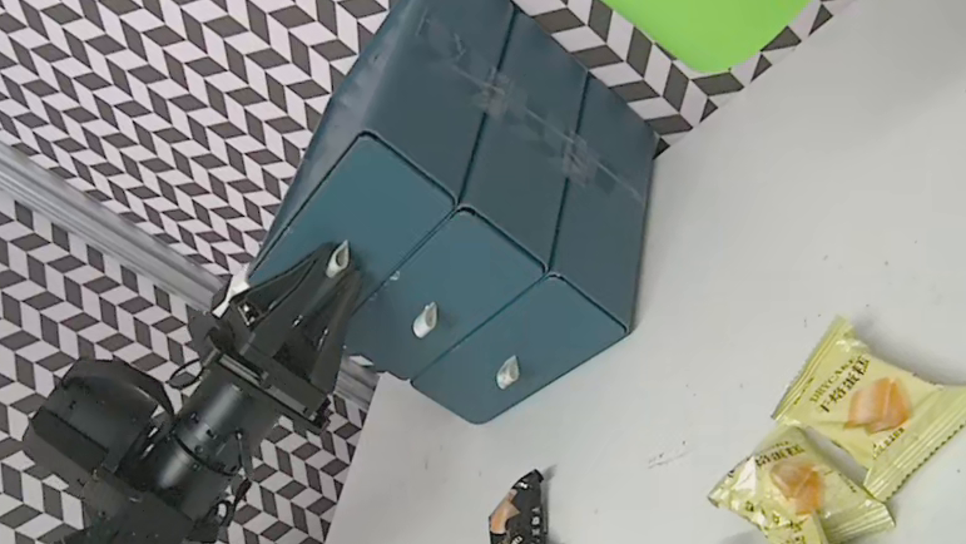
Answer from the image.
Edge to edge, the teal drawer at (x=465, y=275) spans 6.8 cm.
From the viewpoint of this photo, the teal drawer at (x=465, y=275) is 56.5 cm away.
